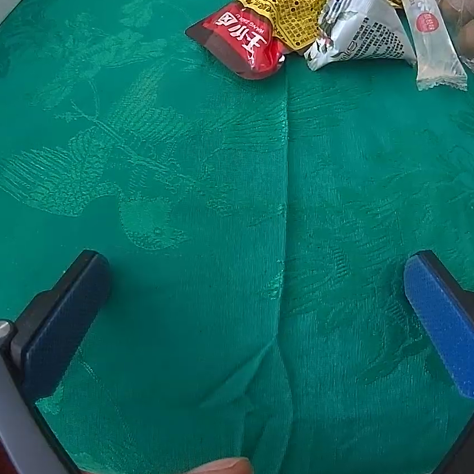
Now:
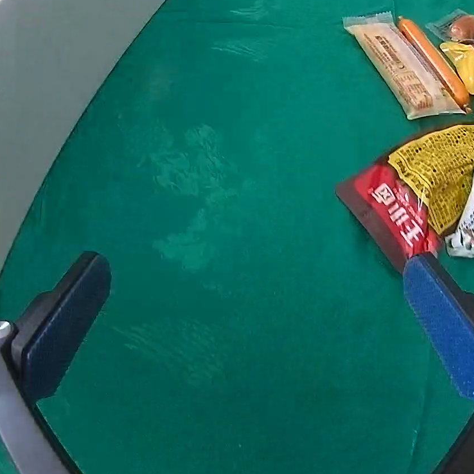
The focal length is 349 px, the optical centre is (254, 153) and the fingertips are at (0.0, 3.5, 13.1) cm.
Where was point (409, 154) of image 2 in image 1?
out of view
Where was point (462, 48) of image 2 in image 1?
out of view
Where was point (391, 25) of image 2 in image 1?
out of view
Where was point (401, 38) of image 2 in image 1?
out of view
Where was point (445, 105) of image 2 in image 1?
out of view
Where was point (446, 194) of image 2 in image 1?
[298, 15]
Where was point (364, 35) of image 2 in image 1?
out of view
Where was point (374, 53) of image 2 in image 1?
out of view
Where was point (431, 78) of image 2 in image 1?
out of view
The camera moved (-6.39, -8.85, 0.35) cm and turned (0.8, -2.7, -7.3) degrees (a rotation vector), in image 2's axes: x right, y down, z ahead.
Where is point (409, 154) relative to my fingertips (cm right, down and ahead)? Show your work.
Match in image 1: out of view, so can't triangulate
Depth by eye ≈ 18.0 cm
Right of the camera ≈ 8.6 cm
Down from the camera ≈ 0.0 cm
From the fingertips = (right, down, depth) - fingertips = (8.6, 0.0, 18.0) - (0.0, 3.5, 13.1) = (8.6, -3.5, 4.9) cm
Between the fingers? no
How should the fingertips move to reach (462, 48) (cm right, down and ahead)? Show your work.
Match in image 1: out of view, so can't triangulate
Depth by eye ≈ 24.0 cm
Right of the camera ≈ 17.1 cm
Down from the camera ≈ -8.6 cm
From the fingertips = (right, down, depth) - fingertips = (17.1, -8.6, 24.0) - (0.0, 3.5, 13.1) = (17.1, -12.1, 10.9) cm
Between the fingers? no
